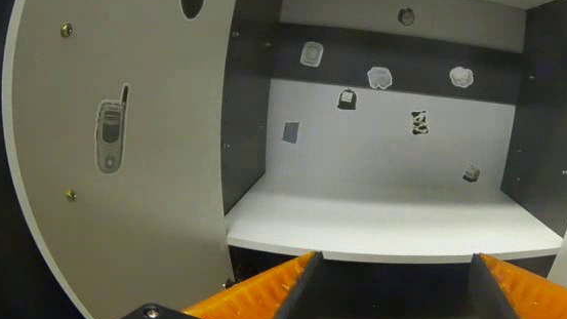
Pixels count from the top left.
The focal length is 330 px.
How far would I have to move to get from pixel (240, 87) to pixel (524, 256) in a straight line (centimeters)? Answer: 45.7 cm
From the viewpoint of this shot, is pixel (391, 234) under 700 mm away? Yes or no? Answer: yes
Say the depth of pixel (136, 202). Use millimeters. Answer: 213 mm
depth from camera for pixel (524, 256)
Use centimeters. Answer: 31.1 cm
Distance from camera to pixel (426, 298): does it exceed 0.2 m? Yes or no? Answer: yes
